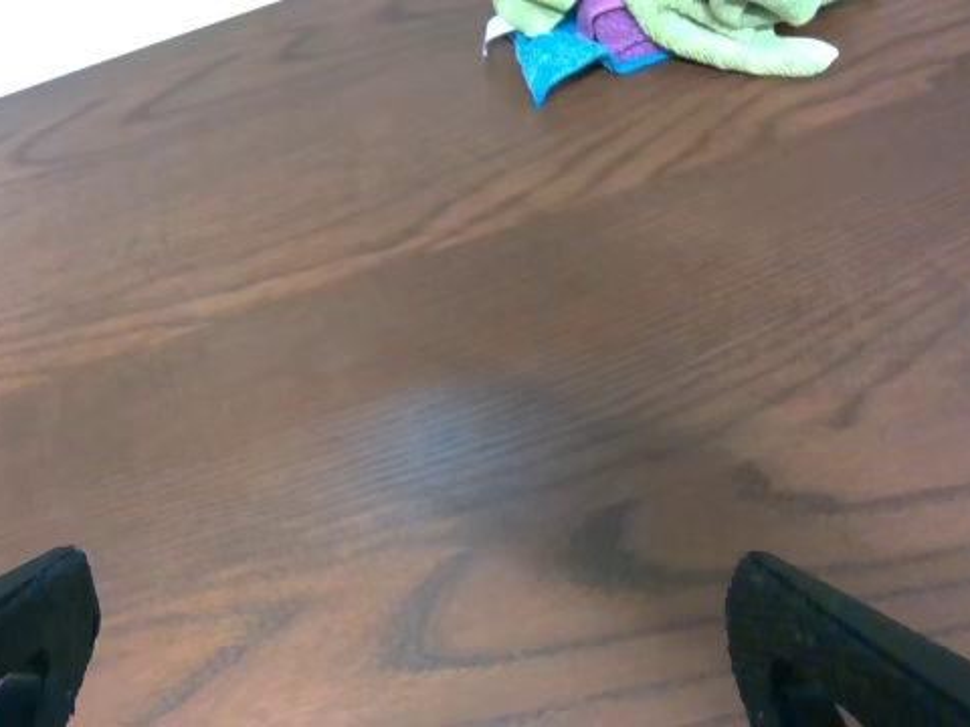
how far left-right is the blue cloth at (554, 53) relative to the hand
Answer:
10.1 cm right
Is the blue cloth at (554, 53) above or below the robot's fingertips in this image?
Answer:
above
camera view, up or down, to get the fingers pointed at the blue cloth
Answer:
up
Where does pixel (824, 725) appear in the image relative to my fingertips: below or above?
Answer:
below
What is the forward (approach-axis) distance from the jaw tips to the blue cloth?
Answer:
42.1 cm
